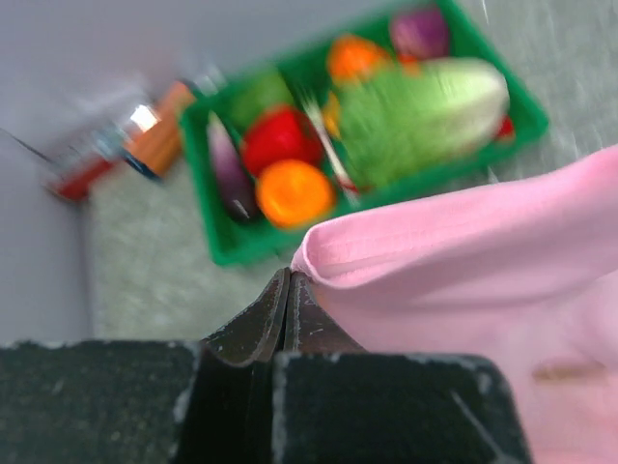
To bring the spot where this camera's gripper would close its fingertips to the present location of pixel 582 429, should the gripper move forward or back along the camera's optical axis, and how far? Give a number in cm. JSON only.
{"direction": "forward", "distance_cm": 9.2}

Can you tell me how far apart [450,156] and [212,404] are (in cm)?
38.2

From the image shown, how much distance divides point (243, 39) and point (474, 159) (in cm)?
33.2

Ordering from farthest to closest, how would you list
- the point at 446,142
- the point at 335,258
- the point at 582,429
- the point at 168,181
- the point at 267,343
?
1. the point at 168,181
2. the point at 446,142
3. the point at 582,429
4. the point at 335,258
5. the point at 267,343

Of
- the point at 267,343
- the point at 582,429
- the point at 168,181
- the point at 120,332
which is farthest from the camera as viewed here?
the point at 168,181

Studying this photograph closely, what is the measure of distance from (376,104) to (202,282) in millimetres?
281

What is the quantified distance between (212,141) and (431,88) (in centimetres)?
27.2

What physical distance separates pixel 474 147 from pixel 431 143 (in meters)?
0.05

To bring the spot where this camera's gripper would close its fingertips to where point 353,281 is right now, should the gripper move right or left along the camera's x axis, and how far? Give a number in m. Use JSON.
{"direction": "right", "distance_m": 0.025}

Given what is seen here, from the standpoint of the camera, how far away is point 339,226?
0.16 metres

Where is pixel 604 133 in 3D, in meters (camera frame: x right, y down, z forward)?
(0.327, -0.110, 0.411)

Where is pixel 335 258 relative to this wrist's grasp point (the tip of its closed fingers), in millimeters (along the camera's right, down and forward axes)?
(17, -8, 7)

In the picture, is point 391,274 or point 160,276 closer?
point 391,274

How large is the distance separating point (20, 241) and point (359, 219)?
0.46 metres

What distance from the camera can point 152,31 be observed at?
1.466ft

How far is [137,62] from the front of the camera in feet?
1.56

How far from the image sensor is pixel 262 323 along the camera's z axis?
9.1cm

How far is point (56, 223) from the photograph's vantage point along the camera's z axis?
0.51 m

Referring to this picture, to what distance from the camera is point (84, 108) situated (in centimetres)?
50.9

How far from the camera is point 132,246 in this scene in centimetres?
49.5

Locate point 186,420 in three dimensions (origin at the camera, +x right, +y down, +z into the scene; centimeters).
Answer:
(-1.1, 1.7, 3.5)

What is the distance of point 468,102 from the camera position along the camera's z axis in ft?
1.15

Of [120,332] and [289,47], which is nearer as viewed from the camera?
[120,332]

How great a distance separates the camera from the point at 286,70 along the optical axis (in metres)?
0.47

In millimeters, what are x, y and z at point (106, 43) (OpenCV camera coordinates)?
(-237, -226, 441)

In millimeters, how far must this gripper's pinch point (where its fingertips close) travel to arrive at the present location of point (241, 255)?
248
